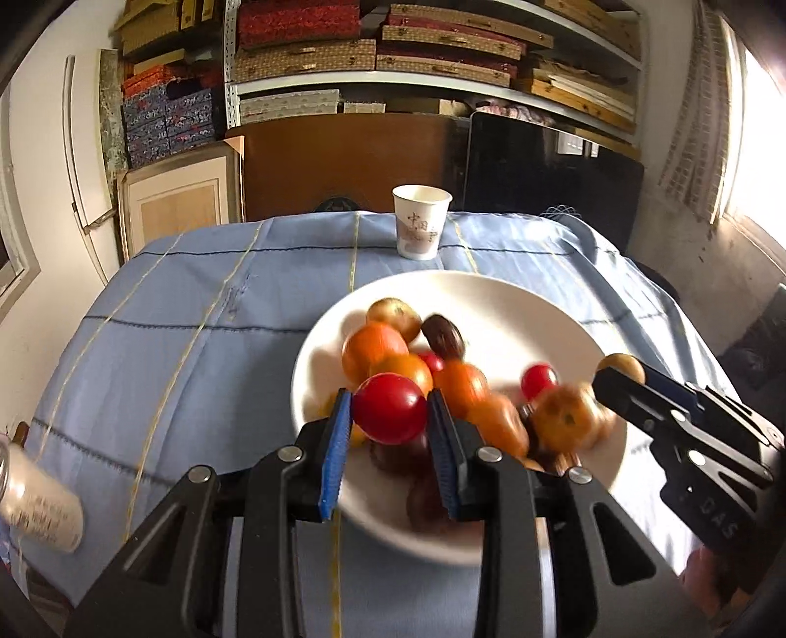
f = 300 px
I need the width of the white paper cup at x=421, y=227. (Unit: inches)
Maybe 2.4in.
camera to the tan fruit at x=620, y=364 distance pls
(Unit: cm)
The depth is 11.4cm.
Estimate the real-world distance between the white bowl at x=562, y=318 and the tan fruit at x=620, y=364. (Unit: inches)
Just about 6.1in.
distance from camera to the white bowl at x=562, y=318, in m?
Maybe 0.258m.
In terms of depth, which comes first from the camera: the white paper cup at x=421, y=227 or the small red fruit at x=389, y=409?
The small red fruit, I think.
